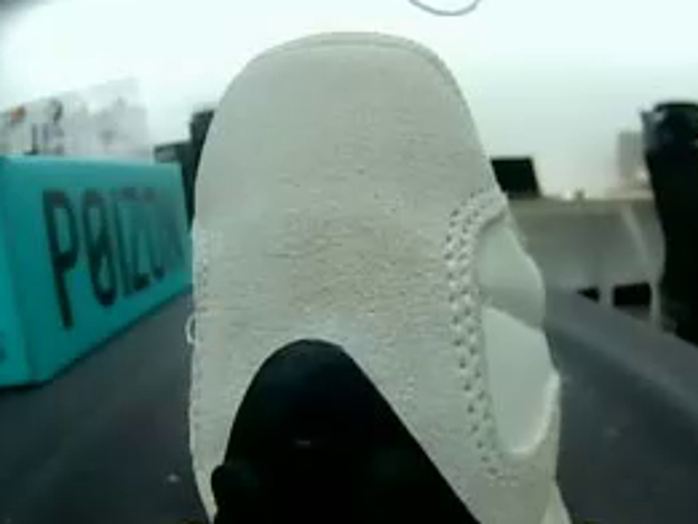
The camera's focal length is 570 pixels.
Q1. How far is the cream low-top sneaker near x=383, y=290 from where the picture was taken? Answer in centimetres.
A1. 7.8

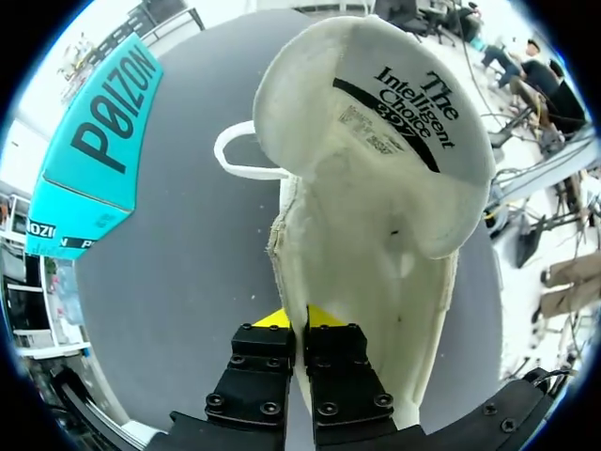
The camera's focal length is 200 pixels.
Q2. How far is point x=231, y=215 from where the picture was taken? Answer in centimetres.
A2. 18.3

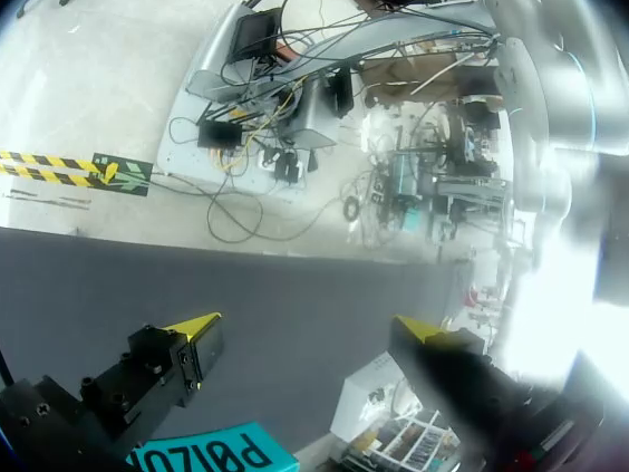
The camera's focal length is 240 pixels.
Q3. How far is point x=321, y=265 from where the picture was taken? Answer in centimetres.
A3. 50.9

